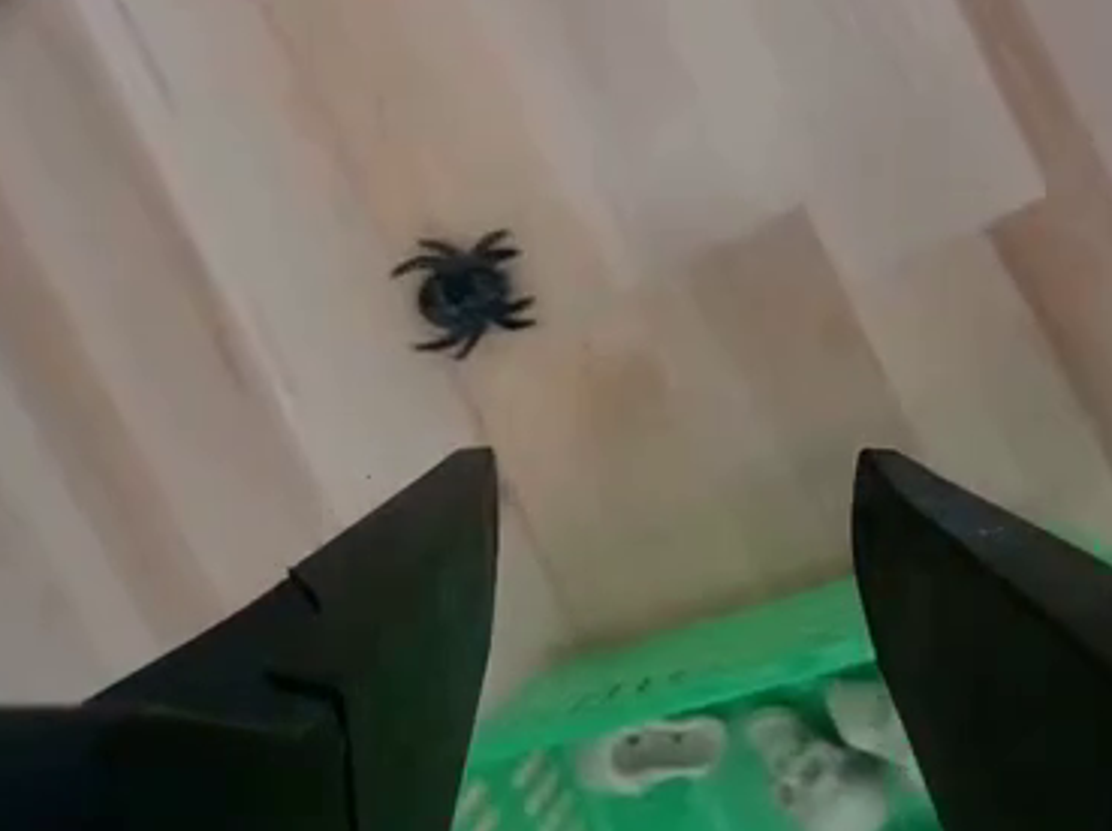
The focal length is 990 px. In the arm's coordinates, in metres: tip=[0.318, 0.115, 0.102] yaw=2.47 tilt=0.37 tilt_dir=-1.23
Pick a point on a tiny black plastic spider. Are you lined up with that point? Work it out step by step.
Tiny black plastic spider: pixel (468, 302)
Going straight down, the gripper lands at: (807, 350)
Error right in the picture ≈ -0.075 m
Error up in the picture ≈ 0.008 m
Picture right, in the arm's axes = (cos(yaw), sin(yaw)) = (cos(2.47), sin(2.47)) = (-0.783, 0.622)
Picture up, in the arm's axes = (-sin(yaw), cos(yaw)) = (-0.622, -0.783)
Move = error right × picture right + error up × picture up = -0.075 × (-0.783, 0.622) + 0.008 × (-0.622, -0.783) = (0.054, -0.053) m
Goal = tip + move = (0.318, 0.115) + (0.054, -0.053) = (0.372, 0.062) m
Length of the move = √(0.054² + (-0.053)²) = 0.076 m
Lined up (within 0.02 m)? 0.076 ≥ 0.02, so no
